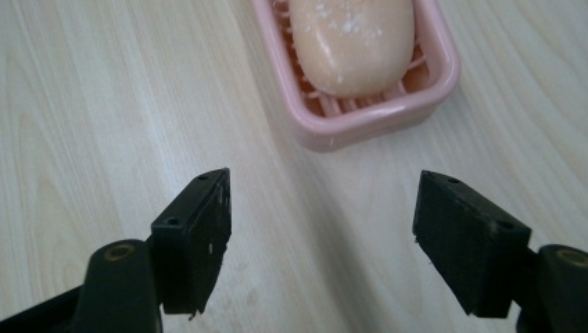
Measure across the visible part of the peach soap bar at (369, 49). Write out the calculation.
Actual size ≈ 5.3 cm
Opposite edges: (296, 49), (412, 49)
Size in pixels = 412 - 296 = 116 px
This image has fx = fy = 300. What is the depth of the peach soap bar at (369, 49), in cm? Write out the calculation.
Depth = focal length × actual size / size in pixels = 300 × 5.3 / 116 = 13.7 cm
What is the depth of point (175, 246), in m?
0.064
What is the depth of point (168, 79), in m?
0.181
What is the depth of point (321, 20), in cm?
13.6
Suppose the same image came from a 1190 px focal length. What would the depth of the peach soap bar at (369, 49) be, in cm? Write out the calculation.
Depth = focal length × actual size / size in pixels = 1190 × 5.3 / 116 = 54.4 cm
